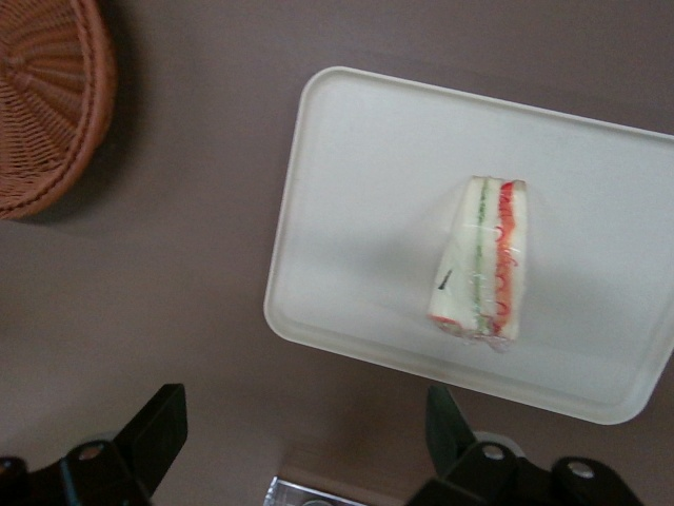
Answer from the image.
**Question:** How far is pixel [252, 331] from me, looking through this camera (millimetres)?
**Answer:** 438 millimetres, roughly.

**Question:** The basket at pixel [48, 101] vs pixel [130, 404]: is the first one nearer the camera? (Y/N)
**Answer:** Y

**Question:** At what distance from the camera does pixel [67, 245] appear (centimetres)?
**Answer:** Estimated at 44.7 centimetres.

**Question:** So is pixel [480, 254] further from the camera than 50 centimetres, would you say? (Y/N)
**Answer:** N

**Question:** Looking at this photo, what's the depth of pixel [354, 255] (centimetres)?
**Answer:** Somewhere near 40.0 centimetres.

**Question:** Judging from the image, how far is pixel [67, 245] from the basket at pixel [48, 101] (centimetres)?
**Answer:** They're about 14.8 centimetres apart.

